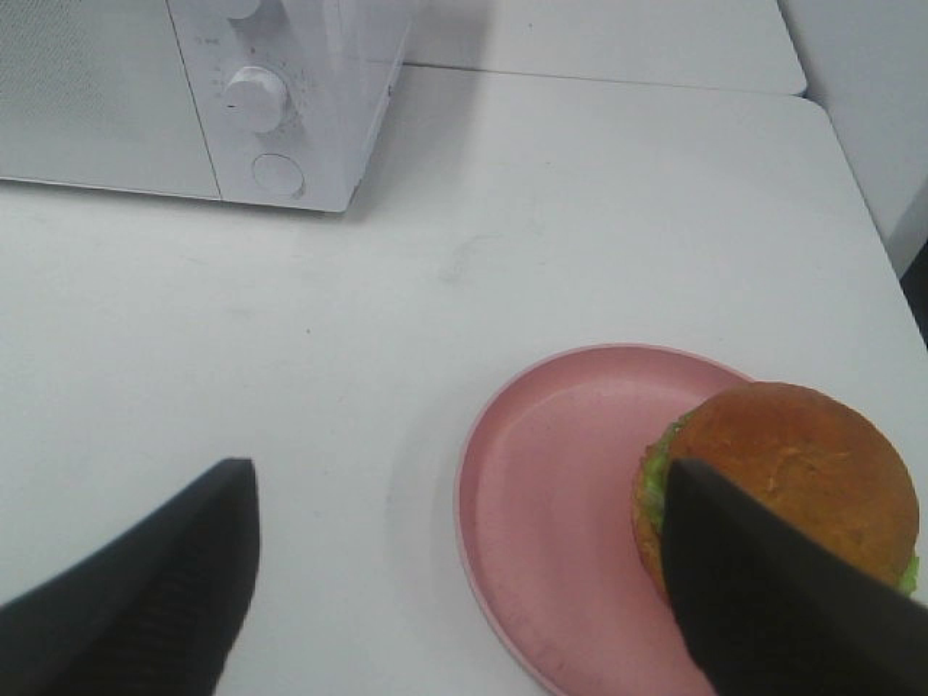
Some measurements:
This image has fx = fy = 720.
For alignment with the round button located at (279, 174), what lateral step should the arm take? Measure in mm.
Should be 121 mm to the left.
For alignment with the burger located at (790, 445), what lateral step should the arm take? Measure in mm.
Should be 137 mm to the right.
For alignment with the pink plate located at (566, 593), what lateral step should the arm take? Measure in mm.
Should be 53 mm to the right.
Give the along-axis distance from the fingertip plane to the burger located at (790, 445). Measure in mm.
157 mm in the pointing direction.
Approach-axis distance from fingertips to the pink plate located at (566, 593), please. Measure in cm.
17.9 cm more.
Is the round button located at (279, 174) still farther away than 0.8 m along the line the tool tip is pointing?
no
